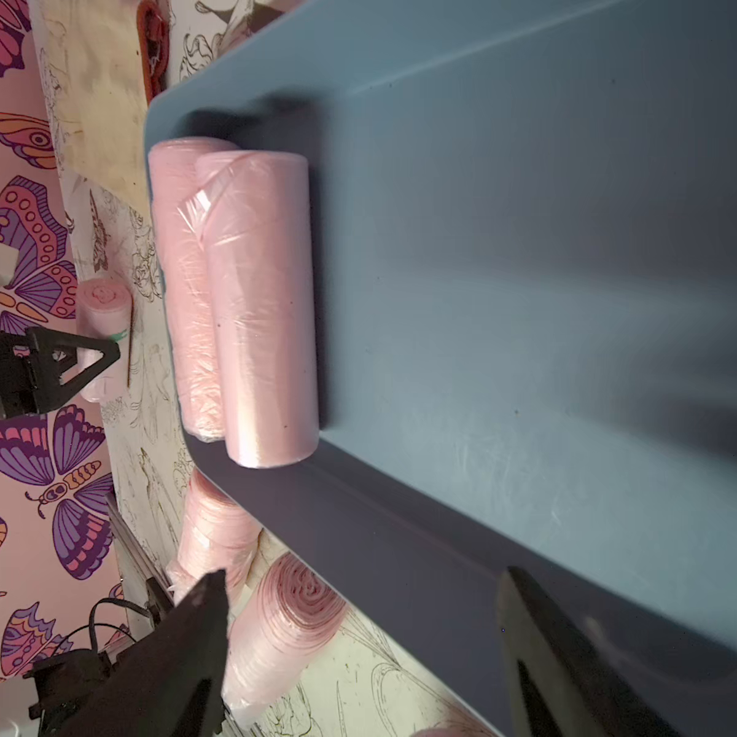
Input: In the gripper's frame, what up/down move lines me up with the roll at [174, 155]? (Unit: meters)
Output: It's 0.082 m up.
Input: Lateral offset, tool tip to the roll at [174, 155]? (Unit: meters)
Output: From here, 0.088 m left.
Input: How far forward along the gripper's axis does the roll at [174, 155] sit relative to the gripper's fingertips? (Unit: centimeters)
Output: Looks like 14.4 cm.
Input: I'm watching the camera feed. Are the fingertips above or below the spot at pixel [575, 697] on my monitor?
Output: The fingertips appear above the spot at pixel [575, 697] in the shot.
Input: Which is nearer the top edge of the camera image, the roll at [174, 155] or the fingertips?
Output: The roll at [174, 155] is closer to the top edge than the fingertips.
